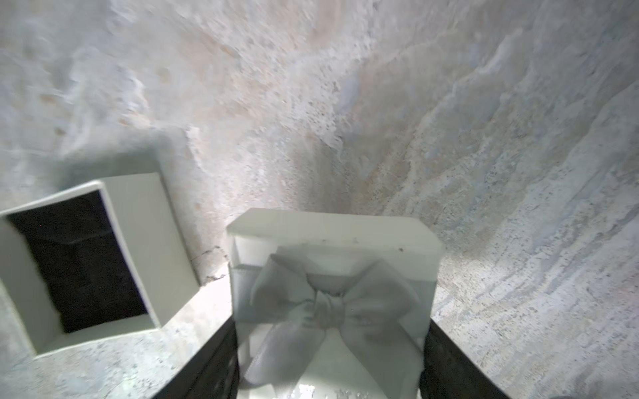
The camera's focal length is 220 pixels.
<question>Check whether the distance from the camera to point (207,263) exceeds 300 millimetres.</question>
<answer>No.</answer>
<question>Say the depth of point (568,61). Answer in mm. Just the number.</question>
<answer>118</answer>
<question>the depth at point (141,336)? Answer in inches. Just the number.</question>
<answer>6.0</answer>
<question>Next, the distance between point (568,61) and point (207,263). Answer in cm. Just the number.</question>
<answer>23.0</answer>
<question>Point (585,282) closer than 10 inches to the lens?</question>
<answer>Yes.</answer>
